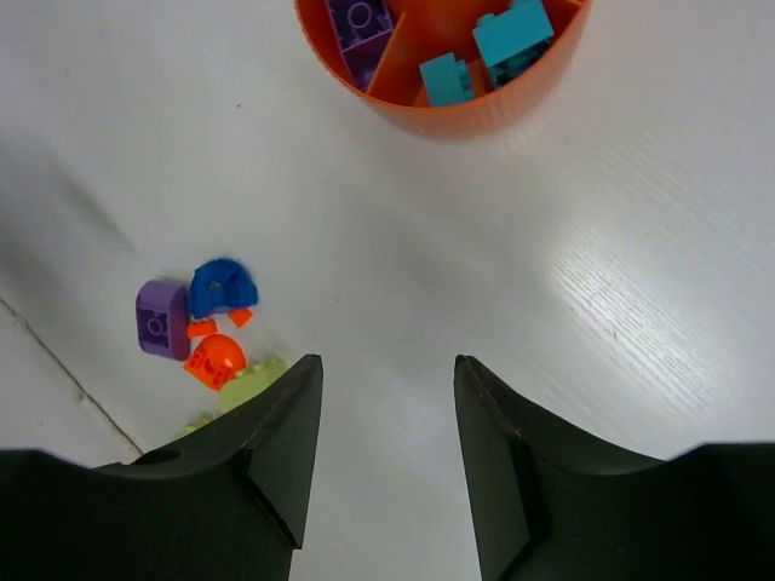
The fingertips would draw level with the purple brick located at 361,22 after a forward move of 20.0cm.
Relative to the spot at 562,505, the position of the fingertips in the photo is higher.
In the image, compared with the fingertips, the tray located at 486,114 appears higher.
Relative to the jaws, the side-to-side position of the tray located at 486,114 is 5.1cm right.
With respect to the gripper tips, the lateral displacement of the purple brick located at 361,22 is 1.4cm left.
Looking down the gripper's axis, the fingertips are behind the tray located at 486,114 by 15.3cm.
